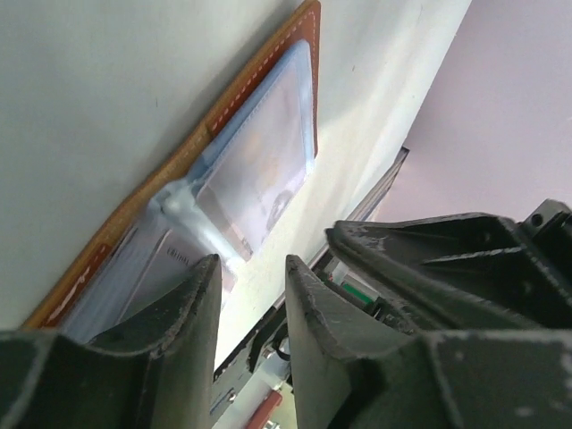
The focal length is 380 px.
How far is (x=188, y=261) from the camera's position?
128 mm

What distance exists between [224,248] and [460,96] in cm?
49.8

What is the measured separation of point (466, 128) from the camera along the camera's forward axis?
55.9 centimetres

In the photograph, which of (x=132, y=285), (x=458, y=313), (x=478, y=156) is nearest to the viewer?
(x=132, y=285)

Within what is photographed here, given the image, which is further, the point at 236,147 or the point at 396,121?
the point at 396,121

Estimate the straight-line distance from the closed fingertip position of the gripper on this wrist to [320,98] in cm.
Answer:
9.0

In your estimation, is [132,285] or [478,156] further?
[478,156]

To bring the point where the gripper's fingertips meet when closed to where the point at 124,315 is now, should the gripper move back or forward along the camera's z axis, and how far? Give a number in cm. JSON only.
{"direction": "back", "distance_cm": 4.1}

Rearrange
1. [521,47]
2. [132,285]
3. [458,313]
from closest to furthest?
[132,285] < [458,313] < [521,47]

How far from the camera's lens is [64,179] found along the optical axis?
3.20 inches

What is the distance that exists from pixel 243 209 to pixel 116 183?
0.06m

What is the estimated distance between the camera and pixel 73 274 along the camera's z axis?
0.315 feet

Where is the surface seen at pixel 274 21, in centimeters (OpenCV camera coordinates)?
(-0.4, -6.1, 12.1)

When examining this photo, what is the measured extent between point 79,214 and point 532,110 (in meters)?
0.56

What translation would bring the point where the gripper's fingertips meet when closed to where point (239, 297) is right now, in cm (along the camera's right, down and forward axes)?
(-1.7, 3.6, 10.2)

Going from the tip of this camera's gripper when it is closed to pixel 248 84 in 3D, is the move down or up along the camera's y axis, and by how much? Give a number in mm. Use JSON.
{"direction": "up", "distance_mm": 58}

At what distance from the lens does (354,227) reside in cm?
17.7

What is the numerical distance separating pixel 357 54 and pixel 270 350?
0.32 metres

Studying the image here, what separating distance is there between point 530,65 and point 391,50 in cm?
33.0

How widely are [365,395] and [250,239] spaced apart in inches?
5.01

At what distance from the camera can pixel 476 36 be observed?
492mm

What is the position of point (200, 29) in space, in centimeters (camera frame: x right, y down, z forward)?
(-2.2, -4.6, 9.4)

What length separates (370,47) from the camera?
0.704 feet

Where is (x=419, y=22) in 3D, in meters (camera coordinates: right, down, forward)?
(0.093, -0.134, 0.276)

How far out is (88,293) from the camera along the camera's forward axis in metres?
0.10

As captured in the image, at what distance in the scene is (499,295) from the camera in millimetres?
170

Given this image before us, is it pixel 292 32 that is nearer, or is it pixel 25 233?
pixel 25 233
